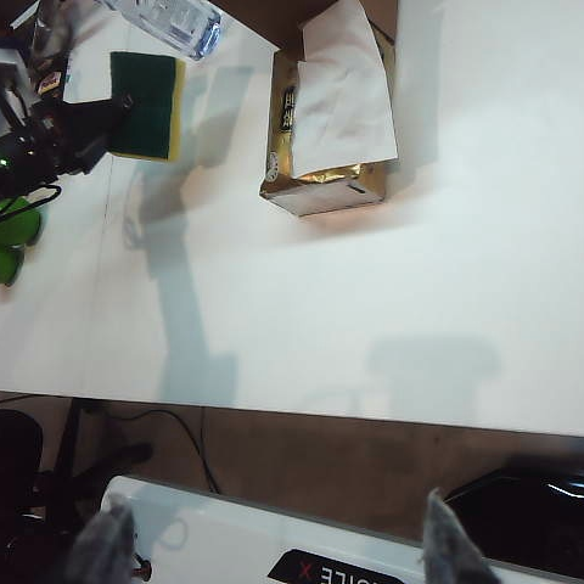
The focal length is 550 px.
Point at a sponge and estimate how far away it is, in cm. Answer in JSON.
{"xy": [149, 78], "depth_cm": 55.3}
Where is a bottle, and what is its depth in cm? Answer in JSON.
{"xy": [186, 24], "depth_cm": 62.7}
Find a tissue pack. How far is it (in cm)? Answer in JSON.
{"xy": [330, 189], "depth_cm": 44.4}
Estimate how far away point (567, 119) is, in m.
0.373
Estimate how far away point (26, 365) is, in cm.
81.9
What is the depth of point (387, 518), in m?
1.268
